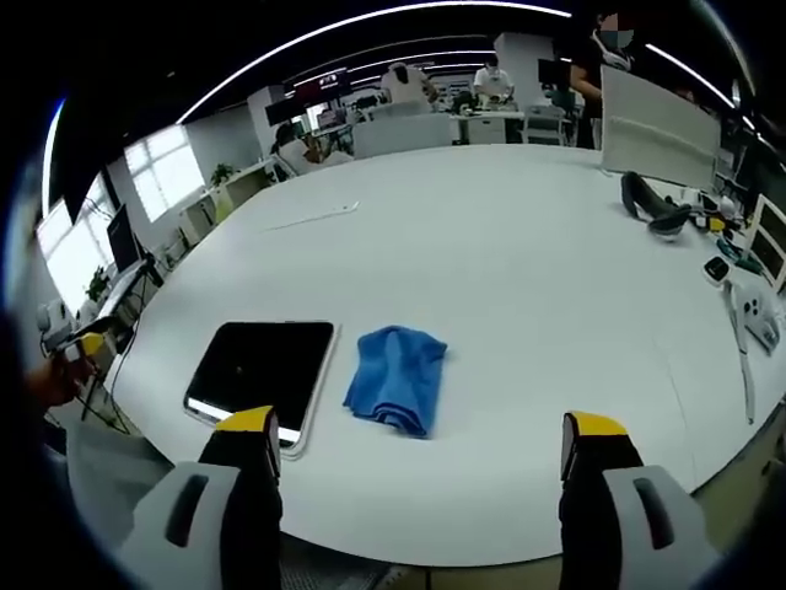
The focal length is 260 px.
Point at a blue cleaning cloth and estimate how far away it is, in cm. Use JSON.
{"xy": [394, 387], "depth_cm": 19.9}
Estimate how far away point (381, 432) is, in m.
0.199
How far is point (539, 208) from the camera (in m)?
0.429
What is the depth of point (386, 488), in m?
0.161
